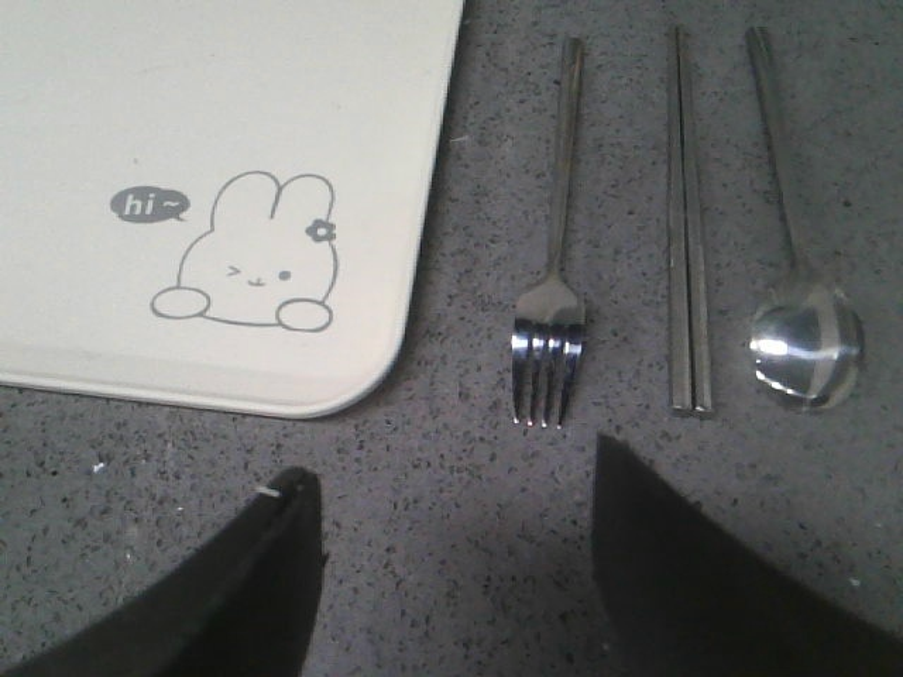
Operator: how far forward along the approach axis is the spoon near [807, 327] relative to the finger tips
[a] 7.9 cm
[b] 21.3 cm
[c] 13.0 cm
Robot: c
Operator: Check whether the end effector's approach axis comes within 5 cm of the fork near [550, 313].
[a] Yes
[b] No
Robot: a
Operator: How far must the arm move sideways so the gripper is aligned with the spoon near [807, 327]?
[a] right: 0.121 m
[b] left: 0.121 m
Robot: a
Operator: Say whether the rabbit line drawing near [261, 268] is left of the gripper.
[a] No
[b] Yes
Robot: b
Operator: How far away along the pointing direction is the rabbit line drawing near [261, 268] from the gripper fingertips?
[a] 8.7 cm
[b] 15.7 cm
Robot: b
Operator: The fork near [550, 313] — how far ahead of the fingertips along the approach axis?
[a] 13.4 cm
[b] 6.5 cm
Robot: a
